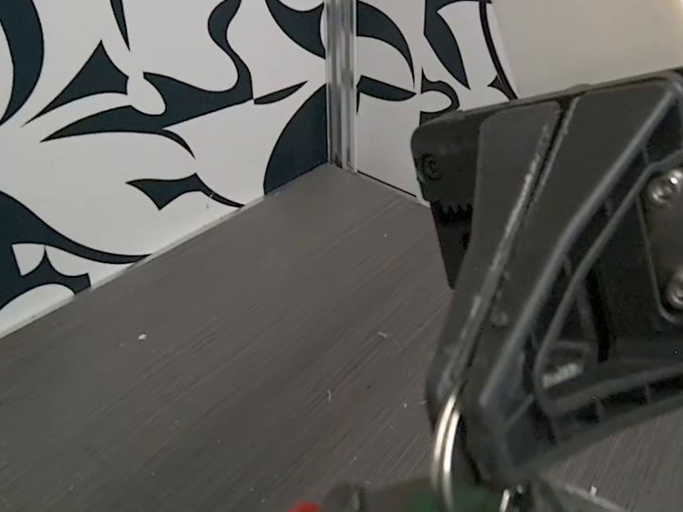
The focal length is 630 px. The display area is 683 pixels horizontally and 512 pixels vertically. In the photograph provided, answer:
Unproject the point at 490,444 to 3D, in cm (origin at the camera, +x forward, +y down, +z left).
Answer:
(8.7, 2.3, -2.1)

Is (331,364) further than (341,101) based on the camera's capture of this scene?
No

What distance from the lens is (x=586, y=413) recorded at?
0.106 meters

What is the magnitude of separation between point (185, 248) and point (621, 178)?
2.490 ft

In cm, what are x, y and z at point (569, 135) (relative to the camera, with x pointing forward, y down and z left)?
(11.8, -2.3, -4.6)

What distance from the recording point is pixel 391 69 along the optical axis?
0.916m

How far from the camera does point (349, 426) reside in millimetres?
593

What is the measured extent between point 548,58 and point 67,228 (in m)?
0.711

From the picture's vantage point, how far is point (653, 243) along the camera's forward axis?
0.124 metres

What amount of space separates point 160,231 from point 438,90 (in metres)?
0.415

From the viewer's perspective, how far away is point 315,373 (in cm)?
64.8

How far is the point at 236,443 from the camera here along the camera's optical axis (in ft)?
1.928

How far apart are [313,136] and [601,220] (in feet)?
3.033

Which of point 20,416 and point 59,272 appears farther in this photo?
point 59,272

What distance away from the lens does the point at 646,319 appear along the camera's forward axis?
126mm

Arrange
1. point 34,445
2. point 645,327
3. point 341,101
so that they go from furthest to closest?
point 341,101, point 34,445, point 645,327

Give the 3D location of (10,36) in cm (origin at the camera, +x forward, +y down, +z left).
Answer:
(64.3, -20.5, 31.6)

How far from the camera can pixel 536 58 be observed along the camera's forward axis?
14.6 centimetres

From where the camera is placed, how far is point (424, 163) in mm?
164

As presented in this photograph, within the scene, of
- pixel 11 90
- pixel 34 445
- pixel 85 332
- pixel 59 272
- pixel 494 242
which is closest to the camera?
pixel 494 242

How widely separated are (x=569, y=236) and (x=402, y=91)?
85.4 centimetres

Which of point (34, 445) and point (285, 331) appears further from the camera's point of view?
point (285, 331)

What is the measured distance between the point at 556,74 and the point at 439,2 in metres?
0.728
